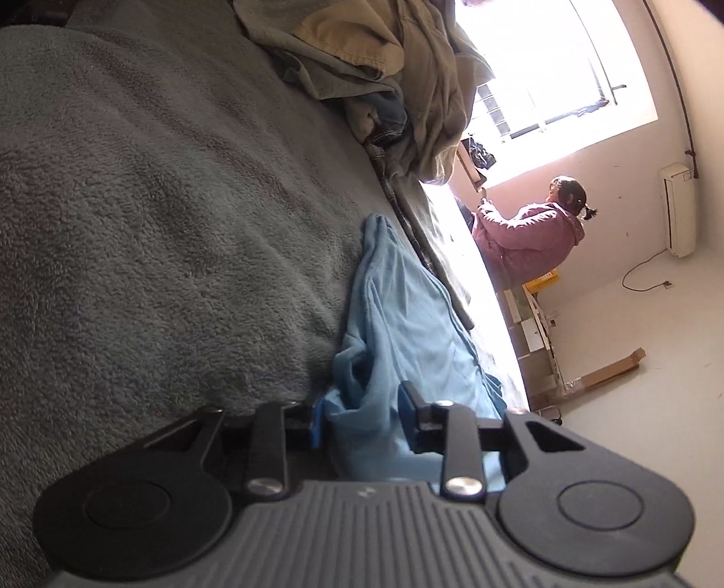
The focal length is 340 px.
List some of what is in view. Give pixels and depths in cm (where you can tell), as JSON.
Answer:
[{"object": "grey fleece blanket", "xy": [159, 204], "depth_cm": 10.4}, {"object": "light blue garment", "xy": [407, 317]}, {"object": "maroon jacket", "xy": [530, 244], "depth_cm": 138.6}]

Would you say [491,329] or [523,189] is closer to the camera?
[491,329]

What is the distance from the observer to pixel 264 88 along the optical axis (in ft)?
0.754

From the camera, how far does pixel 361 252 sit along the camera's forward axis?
0.868ft

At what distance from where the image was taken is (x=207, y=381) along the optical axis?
4.10 inches

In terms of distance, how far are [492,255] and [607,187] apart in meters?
1.520

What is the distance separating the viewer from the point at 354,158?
1.222 ft

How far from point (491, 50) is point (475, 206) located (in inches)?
58.80

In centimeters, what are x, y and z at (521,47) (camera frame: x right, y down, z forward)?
(131.4, -220.0, 194.7)

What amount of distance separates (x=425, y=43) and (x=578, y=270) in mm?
2649

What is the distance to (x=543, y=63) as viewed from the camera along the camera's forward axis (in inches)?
78.16

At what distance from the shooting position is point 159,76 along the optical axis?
0.119 meters

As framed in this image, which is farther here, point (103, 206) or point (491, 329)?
point (491, 329)

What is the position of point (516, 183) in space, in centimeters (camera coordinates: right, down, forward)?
(108.6, -91.0, 212.6)

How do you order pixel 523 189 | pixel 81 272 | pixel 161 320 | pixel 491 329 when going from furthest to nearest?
pixel 523 189, pixel 491 329, pixel 161 320, pixel 81 272

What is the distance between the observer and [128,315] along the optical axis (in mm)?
84

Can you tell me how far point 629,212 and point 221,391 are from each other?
10.012 ft

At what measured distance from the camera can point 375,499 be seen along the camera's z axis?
5.8 cm
